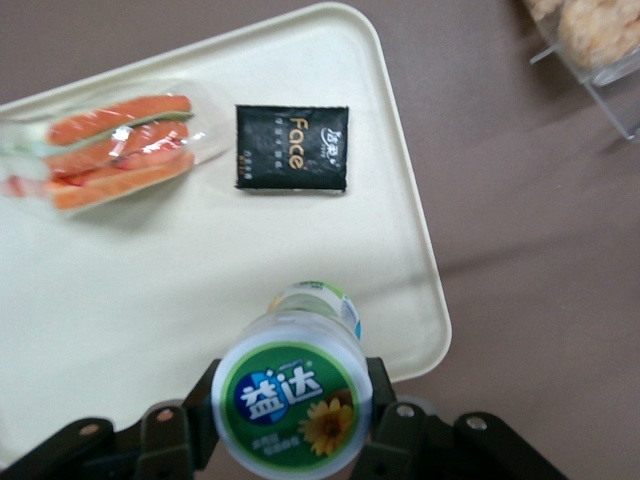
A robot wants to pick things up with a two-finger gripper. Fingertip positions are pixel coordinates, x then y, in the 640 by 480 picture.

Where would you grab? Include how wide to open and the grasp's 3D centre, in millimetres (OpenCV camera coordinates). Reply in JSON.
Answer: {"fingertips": [[293, 204], [294, 95]], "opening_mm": 74, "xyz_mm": [-21, -62, 268]}

